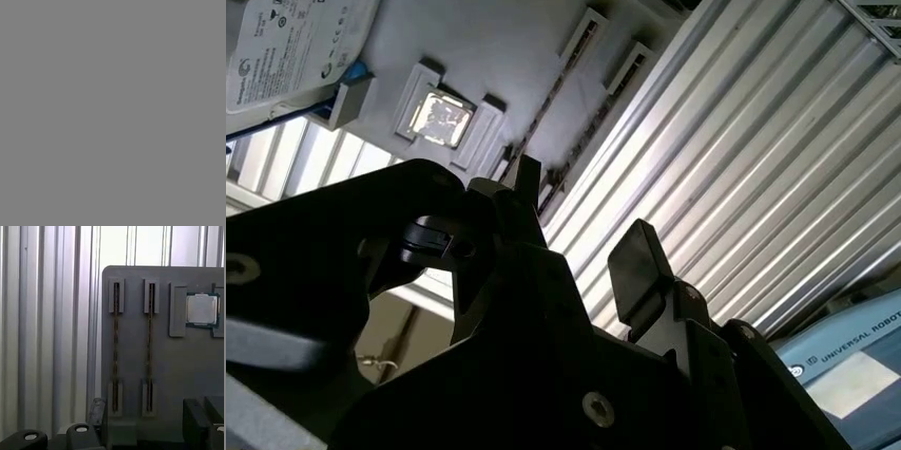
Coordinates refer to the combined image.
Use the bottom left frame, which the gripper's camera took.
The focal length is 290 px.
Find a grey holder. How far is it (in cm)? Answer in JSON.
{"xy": [198, 372], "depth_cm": 31.9}
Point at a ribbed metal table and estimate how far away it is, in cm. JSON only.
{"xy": [1, 322], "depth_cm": 32.2}
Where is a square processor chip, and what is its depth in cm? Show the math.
Location: (201, 310)
Edge pixels: (202, 293), (202, 325)
Size in pixels = 325 - 293 = 32 px
True size: about 3.4 cm
Distance from the camera = focal length * true size / size in pixels = 290 * 3.4 / 32 = 30.8 cm
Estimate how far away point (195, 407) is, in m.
0.137
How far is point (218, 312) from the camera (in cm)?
30.3
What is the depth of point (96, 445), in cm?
9.5
